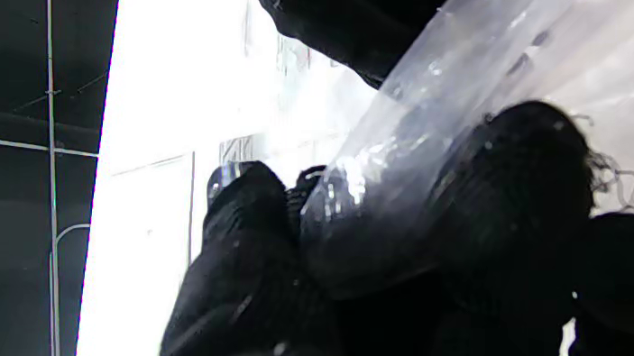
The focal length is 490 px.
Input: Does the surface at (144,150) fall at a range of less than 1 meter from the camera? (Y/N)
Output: Y
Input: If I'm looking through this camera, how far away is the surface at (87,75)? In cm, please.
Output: 214.4 centimeters
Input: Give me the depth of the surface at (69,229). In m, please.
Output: 2.023 meters
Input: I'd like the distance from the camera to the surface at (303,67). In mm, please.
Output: 655 millimeters
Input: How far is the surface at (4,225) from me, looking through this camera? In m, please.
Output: 1.892 meters
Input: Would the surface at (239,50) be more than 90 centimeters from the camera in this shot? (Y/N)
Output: N
